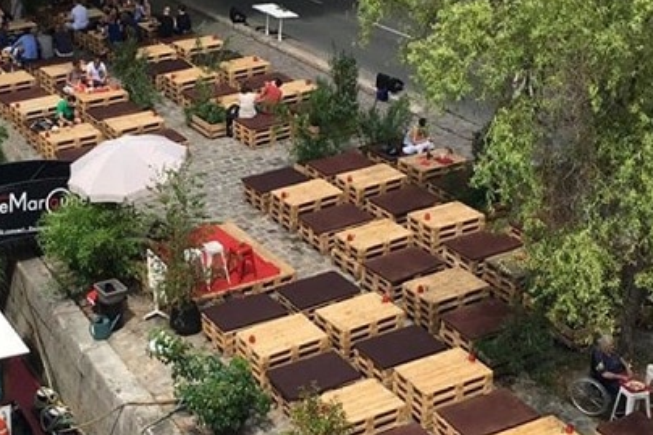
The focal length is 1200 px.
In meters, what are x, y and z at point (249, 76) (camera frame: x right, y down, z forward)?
(-1.64, -3.01, 25.63)

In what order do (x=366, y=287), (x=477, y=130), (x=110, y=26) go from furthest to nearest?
(x=110, y=26) → (x=477, y=130) → (x=366, y=287)

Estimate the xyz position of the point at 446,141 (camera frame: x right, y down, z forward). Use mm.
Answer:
(2262, -1444, 23036)

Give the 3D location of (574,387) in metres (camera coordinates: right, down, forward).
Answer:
(3.06, 2.10, 15.52)

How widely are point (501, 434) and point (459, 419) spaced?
1.66 feet

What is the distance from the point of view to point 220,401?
44.9ft

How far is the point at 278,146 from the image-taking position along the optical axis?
22.9 meters

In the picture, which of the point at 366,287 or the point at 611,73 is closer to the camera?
the point at 611,73

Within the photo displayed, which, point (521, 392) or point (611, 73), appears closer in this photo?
point (611, 73)

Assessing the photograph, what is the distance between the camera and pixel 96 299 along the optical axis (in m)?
16.1

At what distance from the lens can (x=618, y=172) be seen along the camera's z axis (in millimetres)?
13001

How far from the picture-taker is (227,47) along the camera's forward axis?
27.8 m

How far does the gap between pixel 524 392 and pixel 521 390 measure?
0.15 feet

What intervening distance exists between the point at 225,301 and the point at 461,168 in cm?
595

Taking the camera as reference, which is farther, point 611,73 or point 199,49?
point 199,49

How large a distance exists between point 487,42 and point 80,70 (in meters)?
12.5

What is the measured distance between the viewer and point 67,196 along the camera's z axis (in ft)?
57.6

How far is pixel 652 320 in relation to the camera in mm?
17030

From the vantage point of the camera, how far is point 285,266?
17909mm

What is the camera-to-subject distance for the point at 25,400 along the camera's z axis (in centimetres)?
1600

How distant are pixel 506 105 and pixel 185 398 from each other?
5.14m

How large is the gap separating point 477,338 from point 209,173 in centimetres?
730

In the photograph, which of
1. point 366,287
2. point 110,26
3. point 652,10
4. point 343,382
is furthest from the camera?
point 110,26
